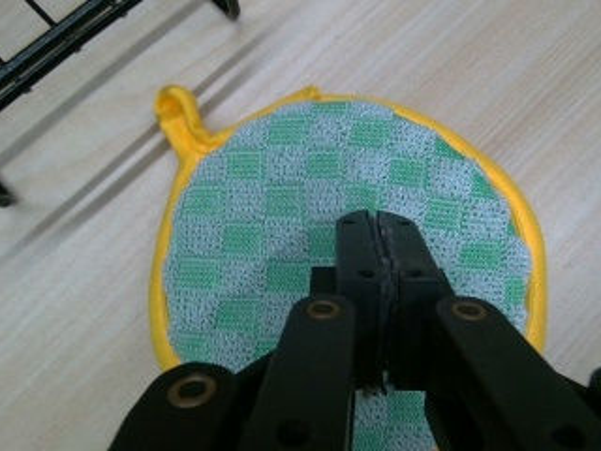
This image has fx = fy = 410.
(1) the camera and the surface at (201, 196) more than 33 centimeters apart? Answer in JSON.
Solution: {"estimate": false}
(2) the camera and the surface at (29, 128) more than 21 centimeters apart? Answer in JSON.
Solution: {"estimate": false}
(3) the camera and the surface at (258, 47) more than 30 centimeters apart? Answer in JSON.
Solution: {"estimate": false}
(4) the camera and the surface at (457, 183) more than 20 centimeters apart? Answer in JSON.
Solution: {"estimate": false}
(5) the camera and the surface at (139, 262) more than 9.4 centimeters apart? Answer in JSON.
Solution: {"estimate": true}
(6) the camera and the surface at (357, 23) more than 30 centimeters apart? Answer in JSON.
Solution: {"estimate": false}
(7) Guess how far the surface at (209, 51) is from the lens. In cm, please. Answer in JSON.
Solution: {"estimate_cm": 16.0}
